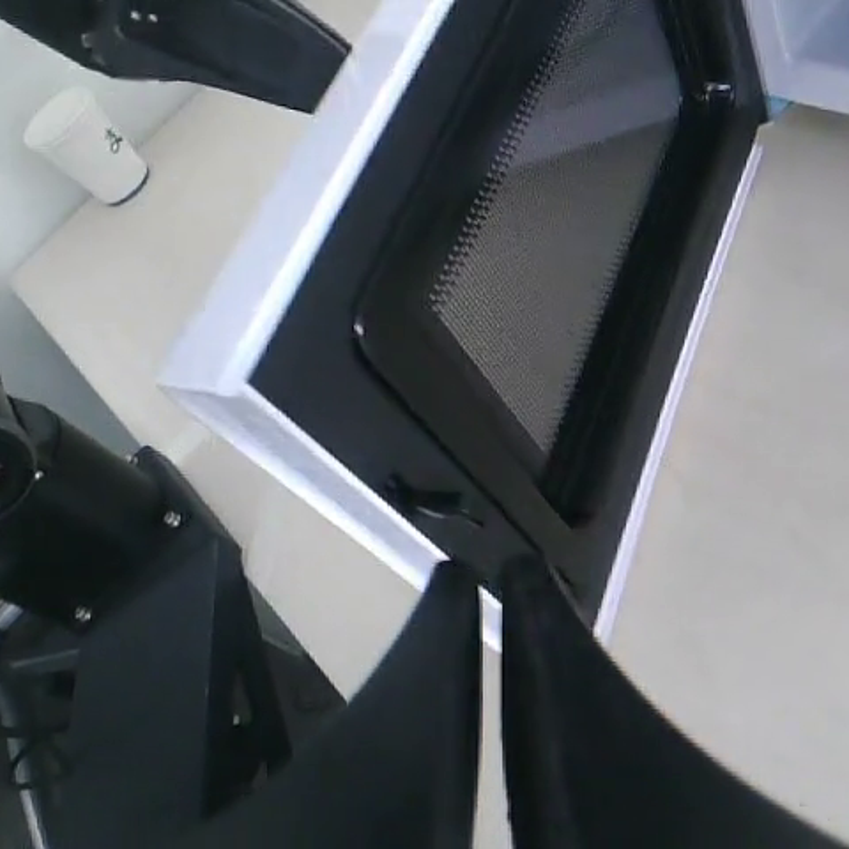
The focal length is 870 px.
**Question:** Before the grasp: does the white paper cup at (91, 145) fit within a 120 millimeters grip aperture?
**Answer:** yes

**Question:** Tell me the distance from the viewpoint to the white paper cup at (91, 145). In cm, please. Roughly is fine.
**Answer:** 81 centimeters

